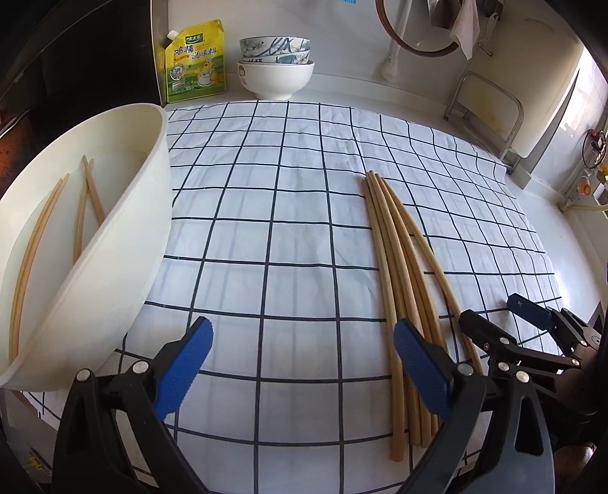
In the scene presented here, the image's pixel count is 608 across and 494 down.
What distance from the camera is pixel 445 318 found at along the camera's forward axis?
0.149 metres

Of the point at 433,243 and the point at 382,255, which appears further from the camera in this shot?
the point at 433,243

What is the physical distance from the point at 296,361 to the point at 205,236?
0.372 ft

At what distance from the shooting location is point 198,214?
0.180 m

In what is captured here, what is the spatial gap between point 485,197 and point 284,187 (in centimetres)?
28.3

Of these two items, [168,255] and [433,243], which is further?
[433,243]

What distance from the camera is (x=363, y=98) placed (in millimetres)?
414

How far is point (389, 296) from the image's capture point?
149mm

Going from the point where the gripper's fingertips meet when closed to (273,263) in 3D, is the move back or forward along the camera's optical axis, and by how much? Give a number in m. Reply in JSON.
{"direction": "forward", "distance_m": 0.030}

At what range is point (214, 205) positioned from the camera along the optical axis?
0.186 meters

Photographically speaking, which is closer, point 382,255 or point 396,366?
point 396,366

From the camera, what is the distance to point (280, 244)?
0.170 m

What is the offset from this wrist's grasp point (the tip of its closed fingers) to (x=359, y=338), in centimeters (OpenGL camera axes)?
(3.5, -1.7, -0.5)

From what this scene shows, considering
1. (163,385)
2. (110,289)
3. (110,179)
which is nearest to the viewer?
(163,385)

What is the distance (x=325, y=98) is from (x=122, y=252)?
1.445 ft

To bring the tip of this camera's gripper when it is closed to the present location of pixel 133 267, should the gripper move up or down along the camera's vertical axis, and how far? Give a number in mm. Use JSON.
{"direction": "up", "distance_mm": 28}

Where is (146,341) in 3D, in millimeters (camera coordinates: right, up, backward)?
(-101, -55, -117)

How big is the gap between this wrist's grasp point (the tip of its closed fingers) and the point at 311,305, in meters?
0.016

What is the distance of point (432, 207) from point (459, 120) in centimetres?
43.2

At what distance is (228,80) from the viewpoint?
355 mm

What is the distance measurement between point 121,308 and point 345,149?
27.0 centimetres

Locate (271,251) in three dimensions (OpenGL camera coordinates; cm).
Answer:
(-2.3, 0.2, -16.6)

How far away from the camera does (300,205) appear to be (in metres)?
0.194

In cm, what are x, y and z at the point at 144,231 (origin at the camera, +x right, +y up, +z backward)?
(-8.4, 1.2, -10.3)

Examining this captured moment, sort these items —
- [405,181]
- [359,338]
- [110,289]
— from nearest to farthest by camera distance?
[110,289] → [359,338] → [405,181]

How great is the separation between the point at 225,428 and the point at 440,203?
0.282 m

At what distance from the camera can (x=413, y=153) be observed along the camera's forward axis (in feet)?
0.927
